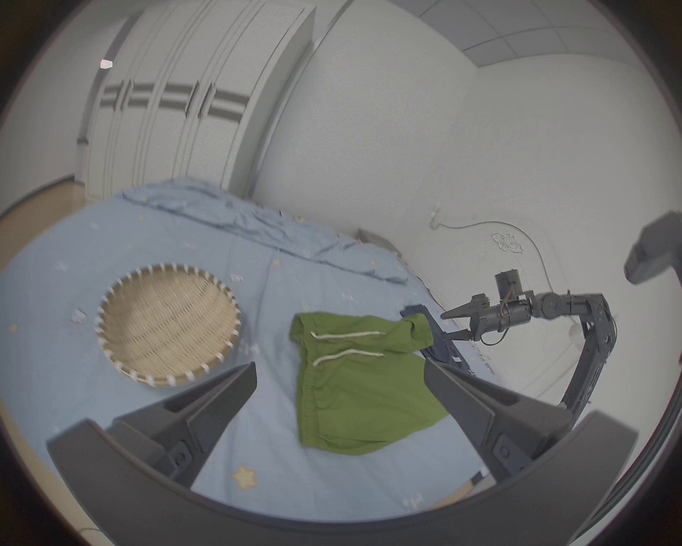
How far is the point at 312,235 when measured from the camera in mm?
930

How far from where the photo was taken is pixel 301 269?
723 mm

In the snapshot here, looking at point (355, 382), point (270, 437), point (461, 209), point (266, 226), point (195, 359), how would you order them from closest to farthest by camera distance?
1. point (270, 437)
2. point (195, 359)
3. point (355, 382)
4. point (266, 226)
5. point (461, 209)

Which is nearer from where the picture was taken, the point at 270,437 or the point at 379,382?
the point at 270,437

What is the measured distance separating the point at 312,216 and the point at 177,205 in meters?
1.25

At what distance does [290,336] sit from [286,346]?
29 mm

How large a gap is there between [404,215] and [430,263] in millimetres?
802

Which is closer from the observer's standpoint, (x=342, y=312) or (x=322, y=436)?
(x=322, y=436)

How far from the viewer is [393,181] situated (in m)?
1.73

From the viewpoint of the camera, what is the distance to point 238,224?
28.86 inches

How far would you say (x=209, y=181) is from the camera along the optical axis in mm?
1007

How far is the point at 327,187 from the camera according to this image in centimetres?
164.9

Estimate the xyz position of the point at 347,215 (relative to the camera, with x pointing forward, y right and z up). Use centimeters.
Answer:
(182.9, 6.7, 58.9)

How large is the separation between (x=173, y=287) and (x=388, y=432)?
0.57 meters

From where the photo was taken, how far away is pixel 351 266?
0.92 metres

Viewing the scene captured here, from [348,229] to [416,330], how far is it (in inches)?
58.50

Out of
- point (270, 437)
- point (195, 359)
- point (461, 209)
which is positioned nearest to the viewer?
point (270, 437)

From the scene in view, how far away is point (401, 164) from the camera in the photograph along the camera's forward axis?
1.64m

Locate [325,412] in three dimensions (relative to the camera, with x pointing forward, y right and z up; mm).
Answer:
(294, -28, -259)

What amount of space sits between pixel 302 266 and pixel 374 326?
38.8 cm

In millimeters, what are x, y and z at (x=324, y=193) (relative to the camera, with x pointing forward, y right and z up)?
(1674, -153, 766)

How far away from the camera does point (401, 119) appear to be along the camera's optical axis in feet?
4.58
